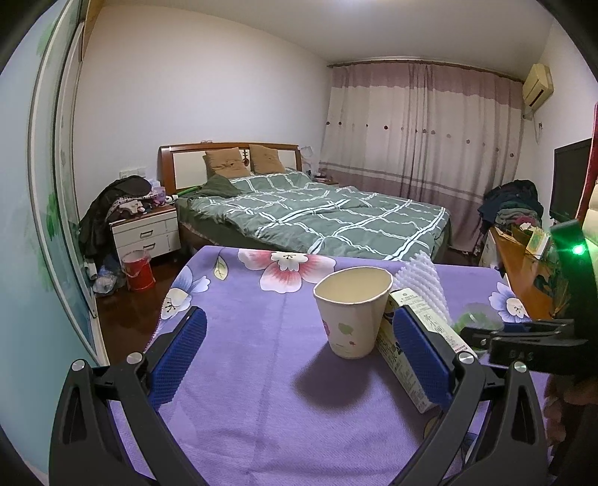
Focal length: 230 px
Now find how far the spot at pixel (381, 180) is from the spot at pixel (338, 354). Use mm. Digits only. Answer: 3186
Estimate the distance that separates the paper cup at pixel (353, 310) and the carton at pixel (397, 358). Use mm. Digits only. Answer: 82
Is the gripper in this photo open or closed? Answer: The gripper is open.
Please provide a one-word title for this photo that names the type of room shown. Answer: Bedroom
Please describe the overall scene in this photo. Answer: A purple floral cloth covers the surface in the foreground, where a paper cup stands beside a box and some bubble wrap. Behind it is a bed with green patterned bedding and two brown pillows, with a white nightstand and a red bucket to the left. Long curtains hang along the far wall, and an air conditioner is mounted high on the right.
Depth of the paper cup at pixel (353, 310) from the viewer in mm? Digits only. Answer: 191
